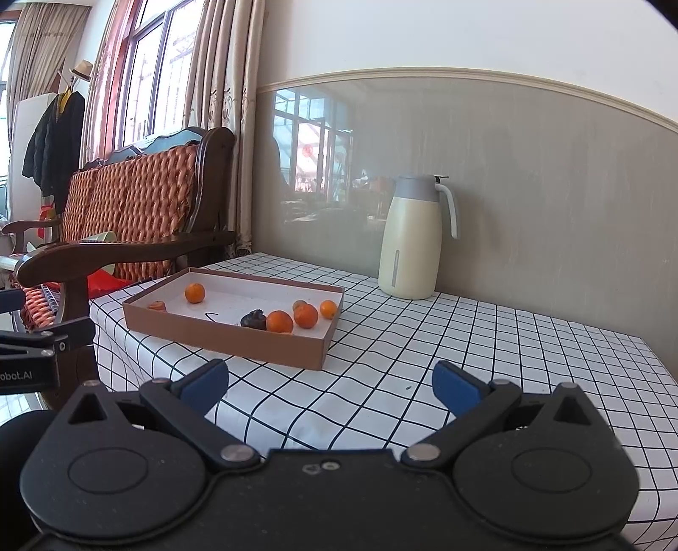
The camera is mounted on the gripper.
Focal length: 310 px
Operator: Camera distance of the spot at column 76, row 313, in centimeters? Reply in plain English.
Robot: The range from the camera to the spot at column 76, row 313 is 55.8 cm.
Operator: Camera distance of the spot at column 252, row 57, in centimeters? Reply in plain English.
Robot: The range from the camera to the spot at column 252, row 57 is 80.9 cm.
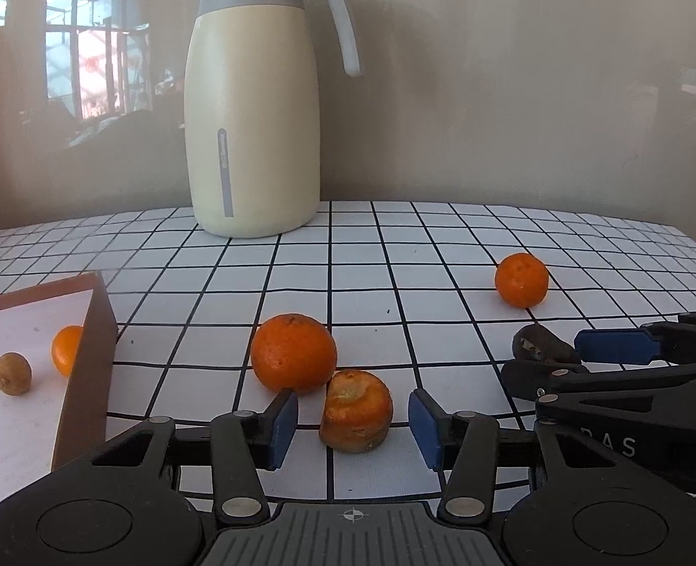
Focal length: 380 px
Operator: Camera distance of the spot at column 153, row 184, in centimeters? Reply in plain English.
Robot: The range from the camera to the spot at column 153, row 184 is 45.2 cm.
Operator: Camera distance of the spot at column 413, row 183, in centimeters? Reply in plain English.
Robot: The range from the camera to the spot at column 413, row 183 is 46.7 cm.
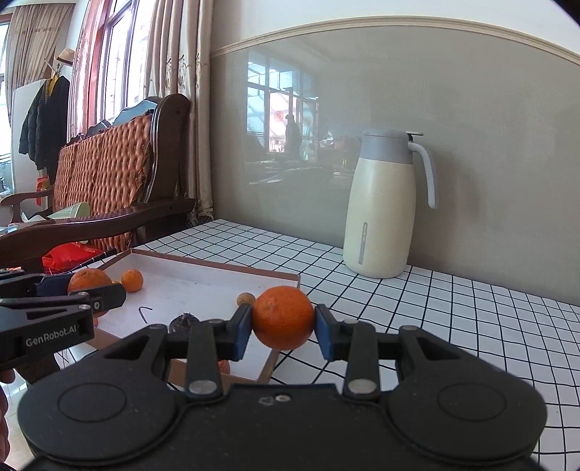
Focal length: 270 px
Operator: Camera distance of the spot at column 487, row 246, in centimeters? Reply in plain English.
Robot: The range from the camera to the spot at column 487, row 246 is 45.9 cm.
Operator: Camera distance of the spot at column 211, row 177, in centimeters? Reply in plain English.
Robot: The range from the camera to the spot at column 211, row 177 is 84.8 cm.
